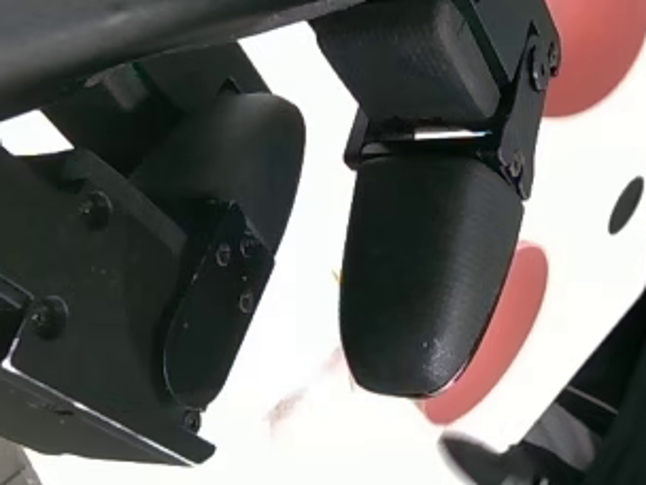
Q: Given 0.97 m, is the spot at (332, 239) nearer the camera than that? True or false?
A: True
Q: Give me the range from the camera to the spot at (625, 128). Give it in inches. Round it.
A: About 25 in
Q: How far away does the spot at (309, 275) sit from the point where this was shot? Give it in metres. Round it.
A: About 0.43 m
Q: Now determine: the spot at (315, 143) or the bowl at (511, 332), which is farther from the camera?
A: The bowl at (511, 332)
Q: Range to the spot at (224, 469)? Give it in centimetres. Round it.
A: About 45 cm
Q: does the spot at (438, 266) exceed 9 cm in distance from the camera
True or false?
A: True
